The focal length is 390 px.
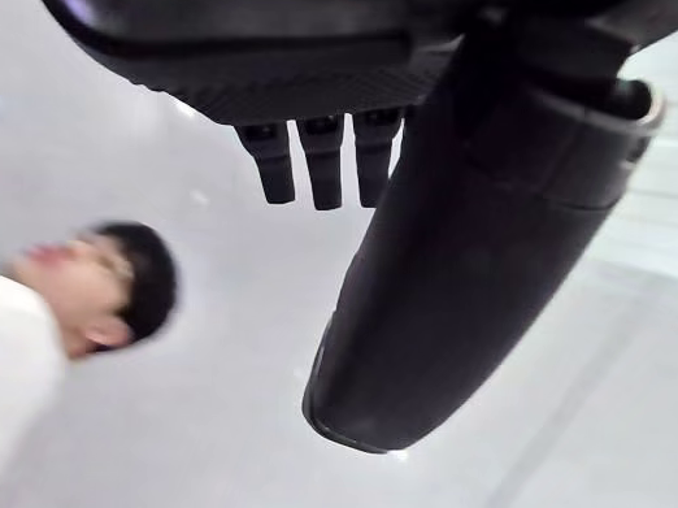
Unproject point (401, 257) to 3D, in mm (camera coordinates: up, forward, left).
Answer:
(-1, 61, -10)

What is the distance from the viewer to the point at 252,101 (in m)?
0.07

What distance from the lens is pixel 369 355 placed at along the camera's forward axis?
0.07 meters

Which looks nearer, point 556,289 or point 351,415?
point 556,289

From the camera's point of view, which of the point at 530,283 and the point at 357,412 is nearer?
the point at 530,283

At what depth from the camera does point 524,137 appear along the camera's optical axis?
0.154 feet

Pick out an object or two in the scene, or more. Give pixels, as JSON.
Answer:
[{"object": "person", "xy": [38, 320]}]

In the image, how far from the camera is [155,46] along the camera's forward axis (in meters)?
0.05

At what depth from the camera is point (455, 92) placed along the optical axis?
0.05m

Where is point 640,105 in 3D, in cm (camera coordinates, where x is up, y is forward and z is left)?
(1.7, 4.5, -3.5)

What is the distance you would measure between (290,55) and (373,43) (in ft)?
0.04

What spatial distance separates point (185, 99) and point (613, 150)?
2.42 inches

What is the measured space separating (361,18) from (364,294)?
0.04 meters

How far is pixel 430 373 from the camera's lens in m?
0.07

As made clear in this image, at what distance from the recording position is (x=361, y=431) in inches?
3.30

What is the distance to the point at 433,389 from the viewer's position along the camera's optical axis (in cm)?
7.3
